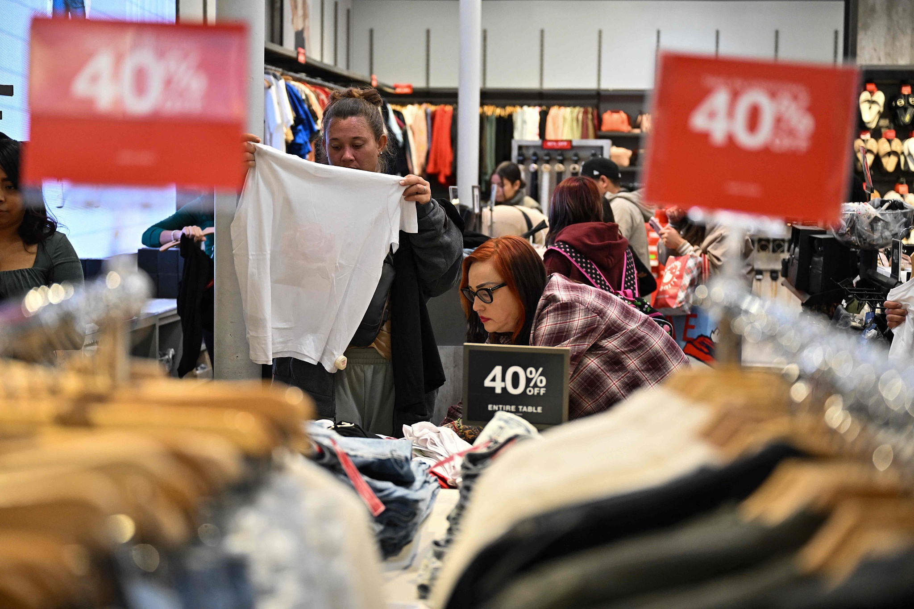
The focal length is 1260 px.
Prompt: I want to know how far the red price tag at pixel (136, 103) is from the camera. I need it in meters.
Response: 1.789 meters.

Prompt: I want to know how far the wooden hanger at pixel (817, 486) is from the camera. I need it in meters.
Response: 1.615 meters.

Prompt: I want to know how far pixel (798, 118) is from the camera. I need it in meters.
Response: 1.832 meters.

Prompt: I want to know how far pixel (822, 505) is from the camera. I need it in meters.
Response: 1.614 meters.

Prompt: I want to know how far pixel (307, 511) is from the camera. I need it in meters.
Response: 1.679 meters.

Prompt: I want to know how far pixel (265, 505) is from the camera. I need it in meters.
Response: 1.671 meters.

